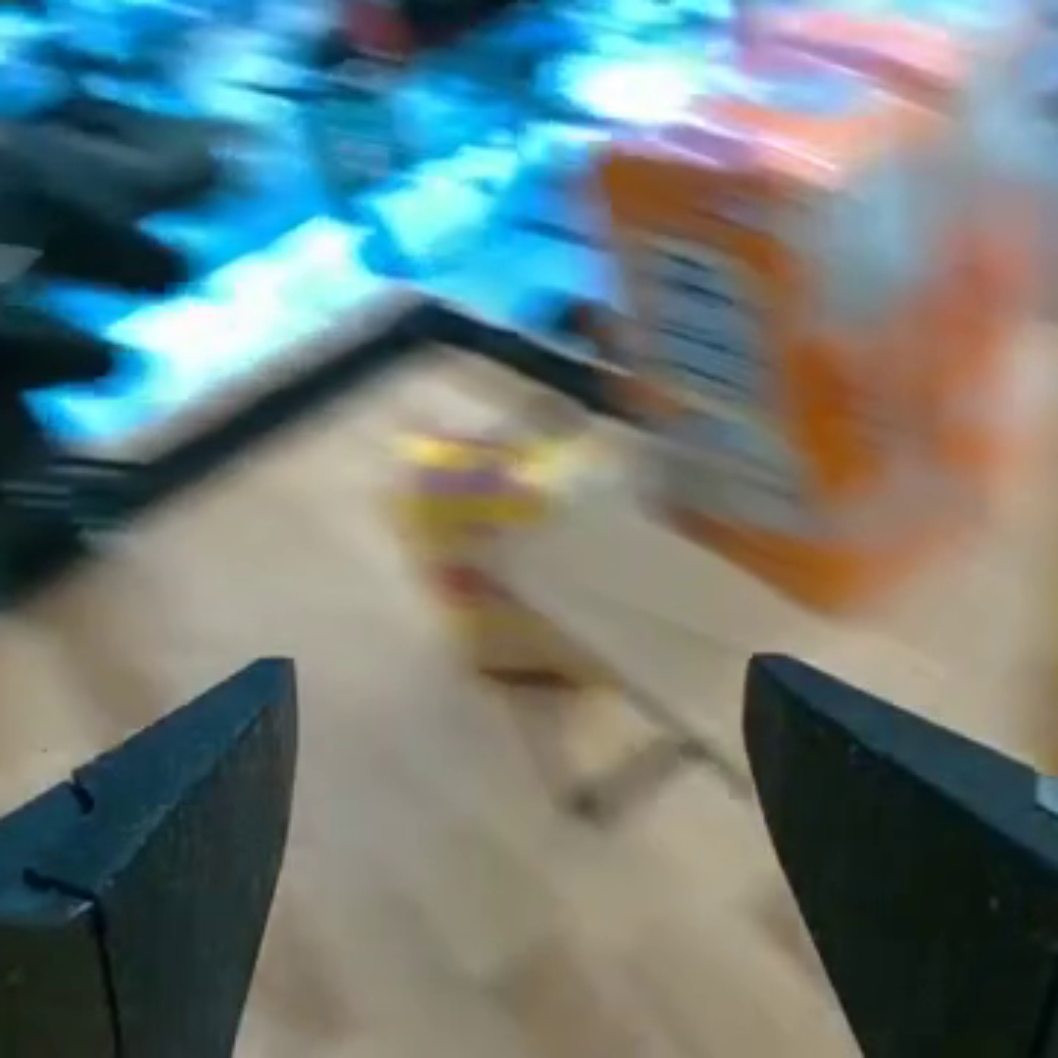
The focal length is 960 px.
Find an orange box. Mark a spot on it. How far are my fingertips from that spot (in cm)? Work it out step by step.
Where the fingertips would meet: at (533, 692), depth ≈ 10.9 cm
Orange box: at (786, 201), depth ≈ 18.3 cm
Forward = object depth - fingertip depth = 18.3 - 10.9 = 7.4 cm
Right of the fingertips ≈ 5.6 cm
Down from the fingertips ≈ -8.2 cm
Total distance = √(forward² + right² + down²) = √(7.4² + 5.6² + (-8.2)²) = 12.4 cm
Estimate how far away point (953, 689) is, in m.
0.218
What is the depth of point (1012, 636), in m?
0.224
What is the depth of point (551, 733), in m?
0.437
